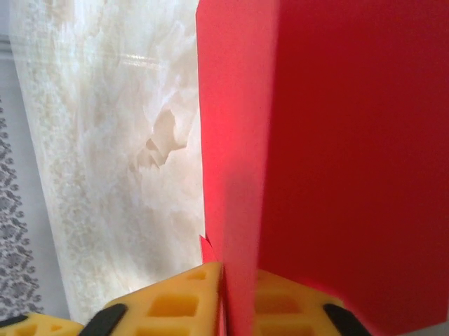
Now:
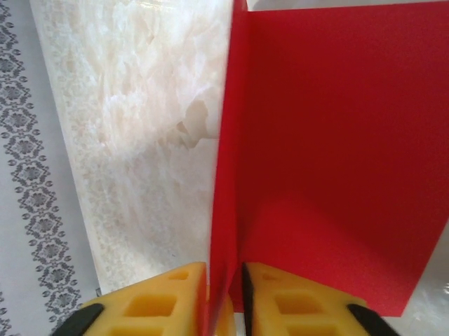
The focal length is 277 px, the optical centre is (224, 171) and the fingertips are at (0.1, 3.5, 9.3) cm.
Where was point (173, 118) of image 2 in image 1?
[142, 137]
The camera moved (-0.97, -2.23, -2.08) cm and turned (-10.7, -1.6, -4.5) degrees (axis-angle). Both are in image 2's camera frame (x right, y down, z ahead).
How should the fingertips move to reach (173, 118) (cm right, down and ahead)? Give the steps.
Match in image 1: (142, 137)
Lens distortion: small
Without the rotation = (142, 137) rotated by (10.7, 1.6, 4.5) degrees = (152, 77)
Parallax in y = 77 − 118 = -41 px
Pixels from centre = 77 − 171 = -94 px
Depth = (focal length × move down − pixels from centre × move ahead) / parallax = (277 × (-2.23) − (-94) × (-2.08)) / (-41) = (-617.71 − 195.52) / (-41) = -813.23 / (-41) = 19.8 cm
Right of the camera = (x − centre x) × depth / focal length = (173 − 224) × 19.8 / 277 = -3.6 cm
Down from the camera = (y − centre y) × depth / focal length = (118 − 171) × 19.8 / 277 = -3.8 cm
From the fingertips = (right, down, depth) − fingertips = (-3.6, -3.8, 19.8) − (0.1, 3.5, 9.3) = (-3.7, -7.3, 10.5) cm
If I closed now, would that point be between the fingertips? no
